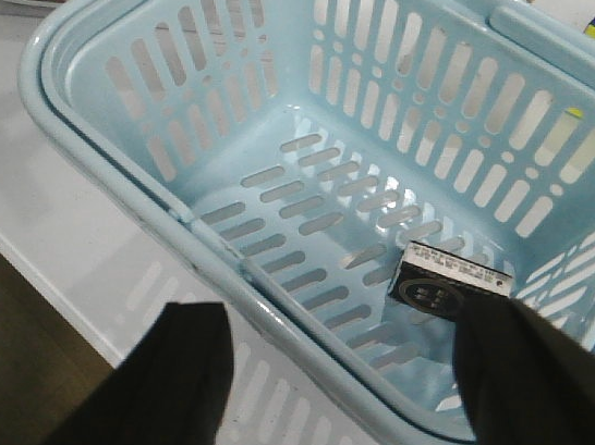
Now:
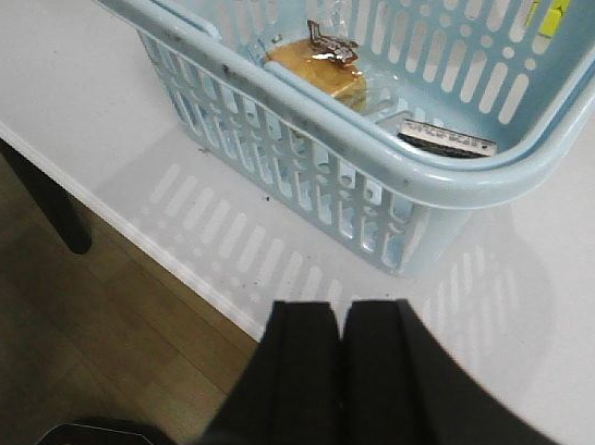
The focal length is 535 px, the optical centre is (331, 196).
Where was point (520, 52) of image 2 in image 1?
[545, 176]
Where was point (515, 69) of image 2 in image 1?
[539, 190]
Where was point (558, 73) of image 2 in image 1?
[588, 211]
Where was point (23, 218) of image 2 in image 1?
hidden
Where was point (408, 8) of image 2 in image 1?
[421, 106]
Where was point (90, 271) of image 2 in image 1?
hidden
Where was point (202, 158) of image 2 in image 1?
hidden
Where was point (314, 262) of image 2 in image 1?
[302, 393]
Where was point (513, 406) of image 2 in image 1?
out of view
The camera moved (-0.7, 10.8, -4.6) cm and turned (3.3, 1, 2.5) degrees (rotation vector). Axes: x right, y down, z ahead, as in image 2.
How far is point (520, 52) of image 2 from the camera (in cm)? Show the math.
Match in image 1: (545, 176)
Lens distortion: small
Corrected for the turn = (545, 176) rotated by (-3.3, -1, -2.5) degrees = (534, 198)
Disparity in y = 198 - 52 = 146 px
Pixels from centre = 198 - 196 = 2 px
Depth = (focal length * move down - pixels from centre * move ahead) / disparity = (535 * 10.8 - 2 * (-4.6)) / 146 = (5778 - (-9.2)) / 146 = 5787.2 / 146 = 39.6 cm
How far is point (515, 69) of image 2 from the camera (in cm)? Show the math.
Match in image 1: (539, 190)
Lens distortion: small
Corrected for the turn = (539, 190) rotated by (-3.3, -1, -2.5) degrees = (529, 212)
Disparity in y = 212 - 69 = 143 px
Pixels from centre = 212 - 196 = 16 px
Depth = (focal length * move down - pixels from centre * move ahead) / disparity = (535 * 10.8 - 16 * (-4.6)) / 143 = (5778 - (-73.6)) / 143 = 5851.6 / 143 = 40.9 cm
